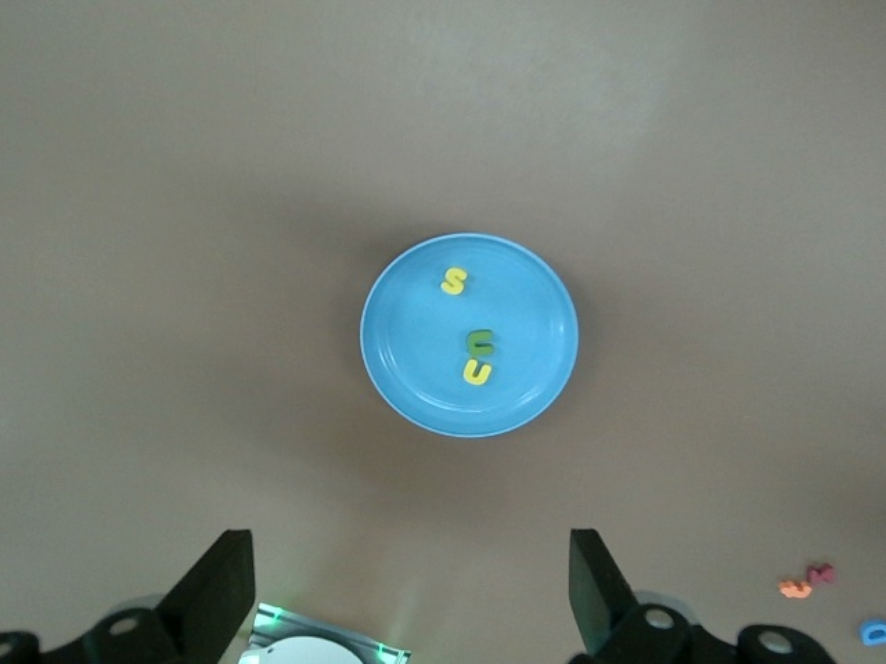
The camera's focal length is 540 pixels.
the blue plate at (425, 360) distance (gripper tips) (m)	0.35
